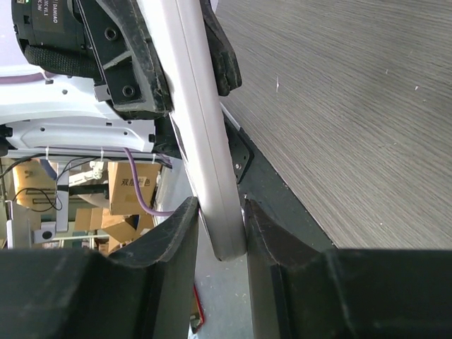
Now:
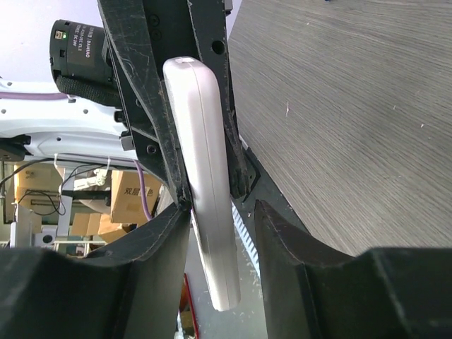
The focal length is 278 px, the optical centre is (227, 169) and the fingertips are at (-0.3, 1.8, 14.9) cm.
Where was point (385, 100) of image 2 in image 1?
[377, 65]
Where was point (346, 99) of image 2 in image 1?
[336, 68]
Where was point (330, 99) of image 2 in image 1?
[320, 69]
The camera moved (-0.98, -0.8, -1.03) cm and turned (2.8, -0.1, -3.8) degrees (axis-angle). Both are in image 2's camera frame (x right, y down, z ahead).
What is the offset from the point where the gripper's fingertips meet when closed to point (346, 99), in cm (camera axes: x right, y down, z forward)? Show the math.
Same point in image 1: (336, 68)
Lens distortion: small
Corrected for the turn = (336, 68) rotated by (-2.8, 0.1, 3.8) degrees = (341, 90)
Shift in y = 90 - 99 = -9 px, too small to triangulate
Estimated depth ≈ 32.5 cm
Right of the camera ≈ 14.1 cm
Down from the camera ≈ -8.2 cm
Offset = (right, down, depth) - fingertips = (14.1, -8.2, 32.5) - (-0.3, 1.8, 14.9) = (14.4, -10.0, 17.6) cm
If I closed now, would that point be between the fingertips? no
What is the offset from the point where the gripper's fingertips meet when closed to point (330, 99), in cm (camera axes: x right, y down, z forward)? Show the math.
Same point in image 1: (320, 69)
Lens distortion: small
Corrected for the turn = (320, 69) rotated by (-2.8, 0.1, 3.8) degrees = (325, 90)
Shift in y = 90 - 99 = -9 px, too small to triangulate
Estimated depth ≈ 34.6 cm
Right of the camera ≈ 13.0 cm
Down from the camera ≈ -8.8 cm
Offset = (right, down, depth) - fingertips = (13.0, -8.8, 34.6) - (-0.3, 1.8, 14.9) = (13.3, -10.6, 19.7) cm
If I closed now, would that point be between the fingertips? no
